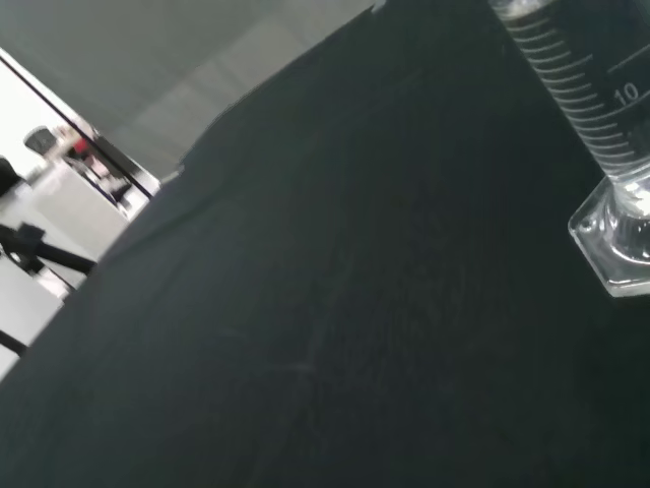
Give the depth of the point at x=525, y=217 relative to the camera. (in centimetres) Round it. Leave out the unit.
25
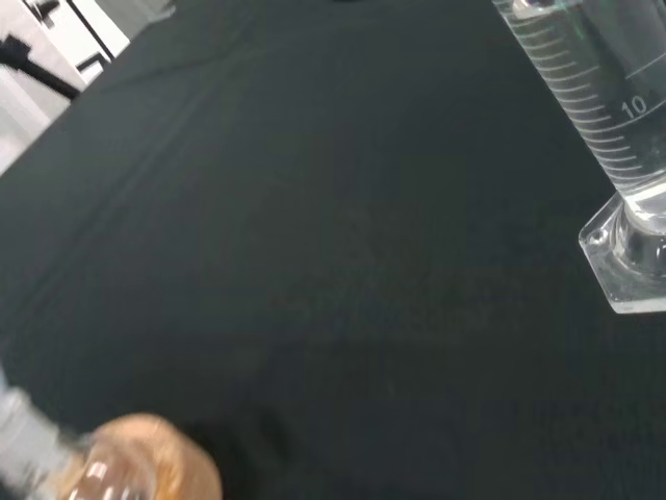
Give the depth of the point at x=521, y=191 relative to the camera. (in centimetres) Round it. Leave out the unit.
32
